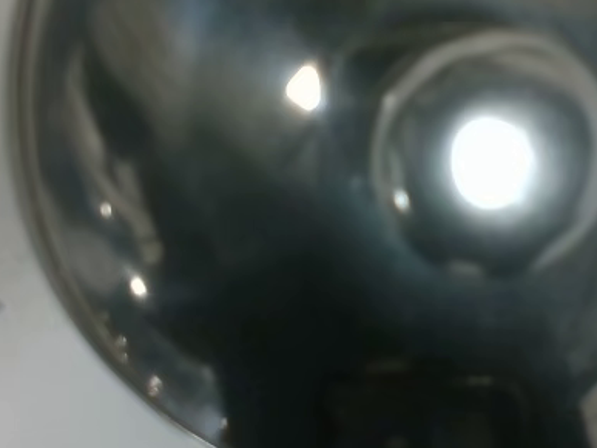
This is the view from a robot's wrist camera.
Input: How far from the camera would you say the spot at pixel (13, 34) is?
A: 20 centimetres B: 5 centimetres C: 10 centimetres D: 43 centimetres
Output: A
Input: I want to know how far the spot at pixel (50, 305) is from the camera.
A: 44 centimetres B: 28 centimetres C: 69 centimetres
Output: B
Input: Check if the spot at pixel (13, 91) is closer to camera than the spot at pixel (36, 317).
A: No B: Yes
Output: B
